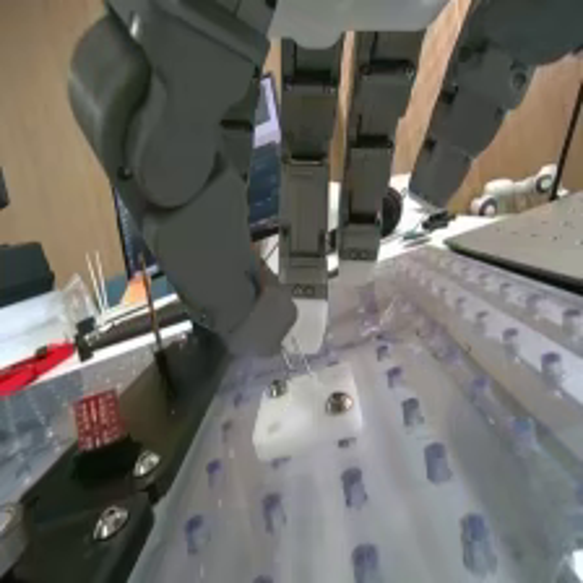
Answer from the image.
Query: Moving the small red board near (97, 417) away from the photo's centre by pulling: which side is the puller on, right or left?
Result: left
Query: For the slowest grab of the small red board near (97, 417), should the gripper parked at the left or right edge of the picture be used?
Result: right
